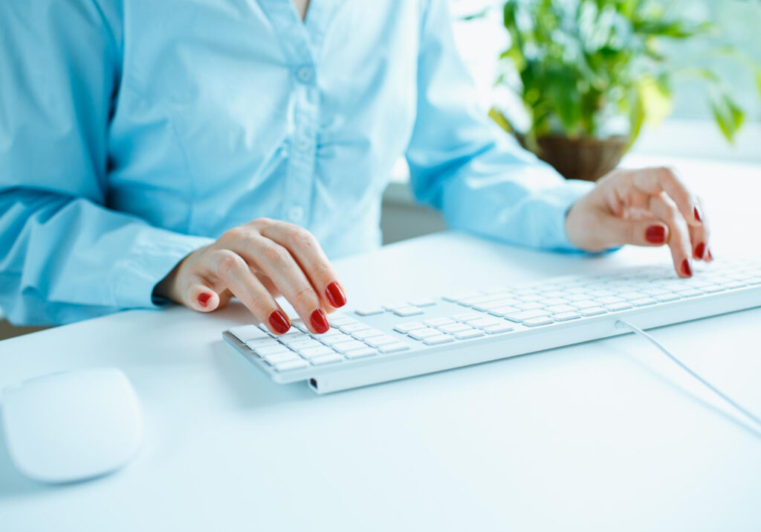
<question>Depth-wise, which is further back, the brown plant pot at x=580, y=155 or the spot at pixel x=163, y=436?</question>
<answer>brown plant pot at x=580, y=155</answer>
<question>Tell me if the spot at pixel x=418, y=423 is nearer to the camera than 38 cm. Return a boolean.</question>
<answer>False</answer>
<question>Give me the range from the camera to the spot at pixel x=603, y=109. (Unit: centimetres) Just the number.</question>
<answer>158.5</answer>
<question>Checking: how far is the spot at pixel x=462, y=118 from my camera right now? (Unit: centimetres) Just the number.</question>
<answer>126.7</answer>
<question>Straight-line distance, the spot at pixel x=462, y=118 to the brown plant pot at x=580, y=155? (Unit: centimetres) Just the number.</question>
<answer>30.4</answer>
